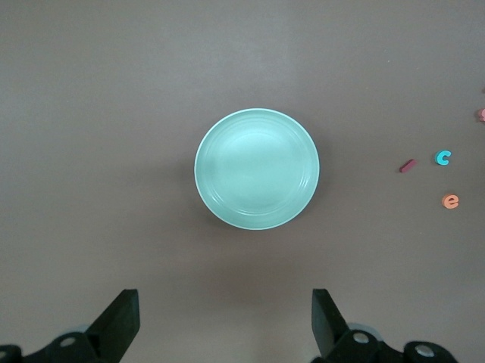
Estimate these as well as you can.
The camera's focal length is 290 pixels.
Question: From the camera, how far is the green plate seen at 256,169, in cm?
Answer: 48.6 centimetres.

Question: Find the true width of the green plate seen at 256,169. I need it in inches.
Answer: 7.7 inches.

